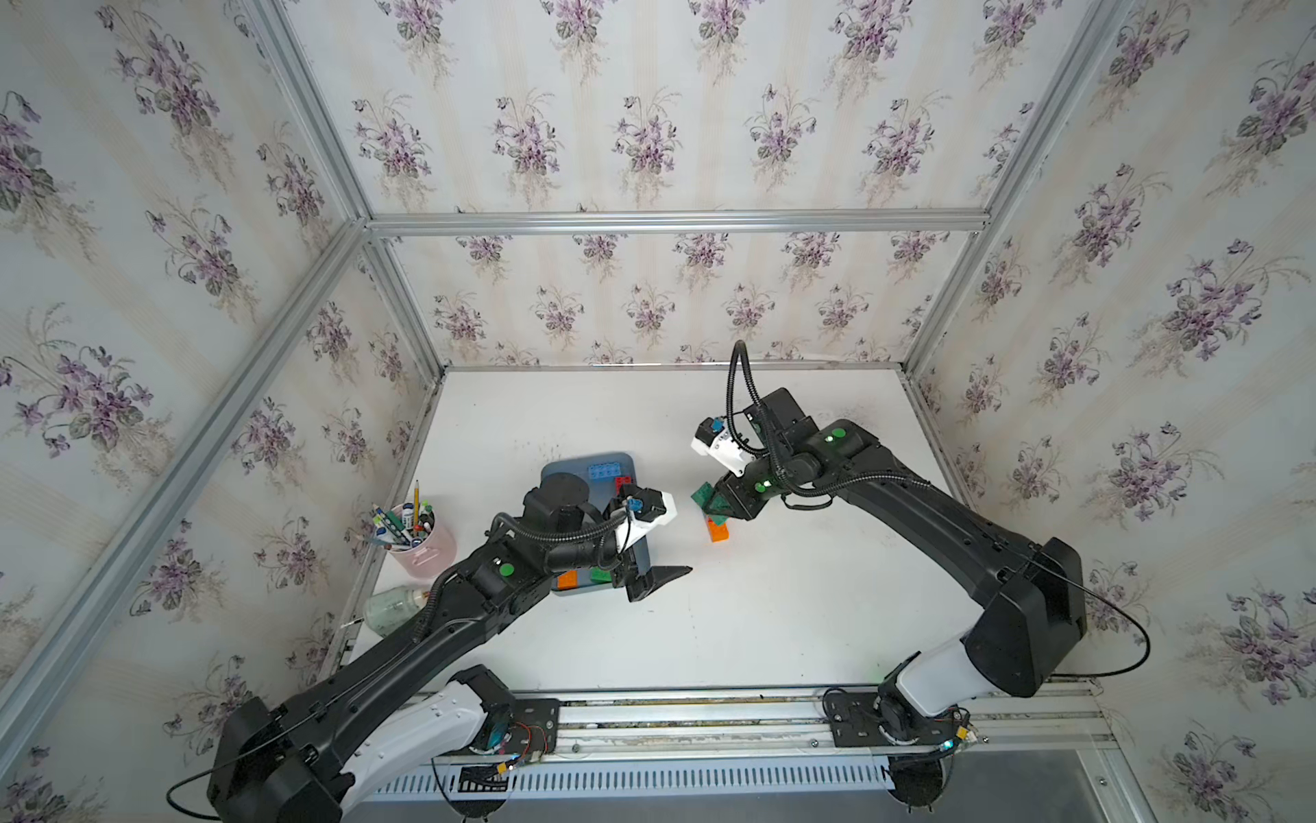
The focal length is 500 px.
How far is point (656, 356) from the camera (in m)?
1.26
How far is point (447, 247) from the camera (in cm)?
103.5
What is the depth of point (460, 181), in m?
0.93
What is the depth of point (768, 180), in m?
0.95
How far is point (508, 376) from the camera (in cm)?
124.5
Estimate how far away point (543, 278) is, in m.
1.10
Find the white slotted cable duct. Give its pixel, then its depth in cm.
(467, 780), 72.8 cm
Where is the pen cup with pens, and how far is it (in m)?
(417, 540), 0.821 m
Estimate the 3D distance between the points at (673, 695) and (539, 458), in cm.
52.9
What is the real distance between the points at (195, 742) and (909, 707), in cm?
90.3
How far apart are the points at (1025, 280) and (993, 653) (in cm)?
75.6
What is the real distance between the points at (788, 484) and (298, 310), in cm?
76.4
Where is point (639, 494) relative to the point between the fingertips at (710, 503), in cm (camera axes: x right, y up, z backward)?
-10.8, 3.3, 11.9
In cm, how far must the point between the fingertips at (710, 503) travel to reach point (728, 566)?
19.8
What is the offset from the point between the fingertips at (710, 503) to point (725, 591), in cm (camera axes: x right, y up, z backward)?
3.6, -17.4, -9.5
